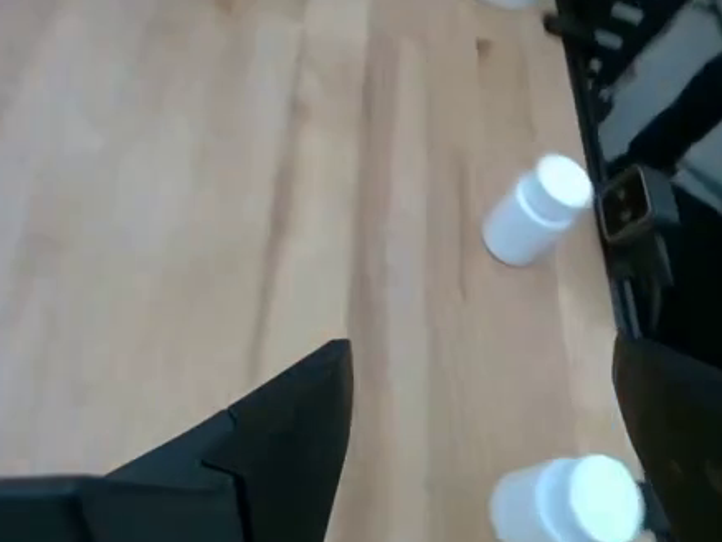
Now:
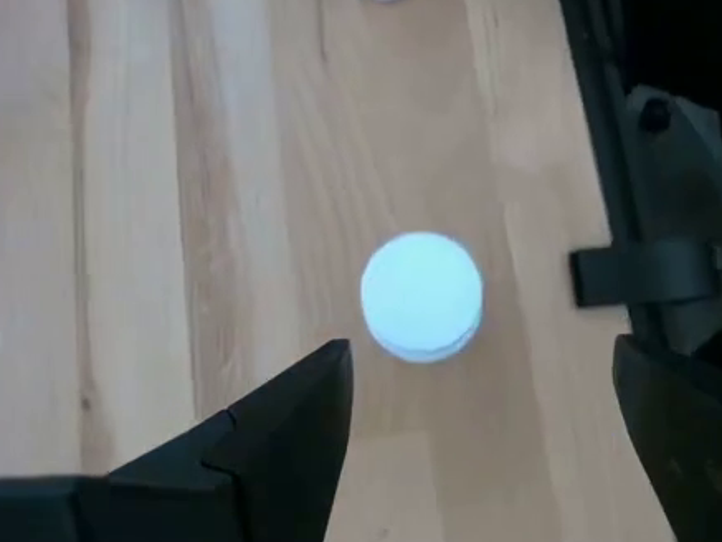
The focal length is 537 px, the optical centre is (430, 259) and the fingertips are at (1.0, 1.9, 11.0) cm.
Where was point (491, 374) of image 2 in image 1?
out of view
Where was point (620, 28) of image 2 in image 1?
[654, 328]
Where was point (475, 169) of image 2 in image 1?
[559, 402]
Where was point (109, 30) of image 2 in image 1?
[304, 221]
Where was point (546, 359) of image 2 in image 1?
out of view
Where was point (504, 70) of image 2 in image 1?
[581, 336]
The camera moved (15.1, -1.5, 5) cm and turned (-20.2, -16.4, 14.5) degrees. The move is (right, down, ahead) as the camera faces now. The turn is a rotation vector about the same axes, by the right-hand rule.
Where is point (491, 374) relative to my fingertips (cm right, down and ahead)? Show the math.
Match in image 1: out of view, so can't triangulate
Depth by eye ≈ 22.5 cm
Right of the camera = (x − centre x) × depth / focal length = (491 − 430) × 22.5 / 537 = 2.6 cm
Down from the camera = (y − centre y) × depth / focal length = (374 − 259) × 22.5 / 537 = 4.8 cm
From the fingertips = (right, down, depth) − fingertips = (2.6, 4.8, 22.5) − (1.0, 1.9, 11.0) = (1.6, 2.9, 11.5) cm
Between the fingers? no
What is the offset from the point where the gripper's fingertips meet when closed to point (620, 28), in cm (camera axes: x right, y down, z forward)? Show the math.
Match in image 1: (654, 328)
Lens distortion: small
Corrected for the turn = (654, 328) rotated by (20.2, 16.4, -14.5) degrees = (866, 35)
Parallax in x = 866 − 620 = 246 px
Pixels from centre = 866 − 430 = 436 px
Depth = (focal length × move right − pixels from centre × move ahead) / parallax = (537 × 15.1 − 436 × 5) / 246 = (8108.7 − 2180) / 246 = 5928.7 / 246 = 24.1 cm
Right of the camera ≈ 8.6 cm
Down from the camera ≈ -10.5 cm
From the fingertips = (right, down, depth) − fingertips = (8.6, -10.5, 24.1) − (1.0, 1.9, 11.0) = (7.6, -12.4, 13.1) cm
Between the fingers? no
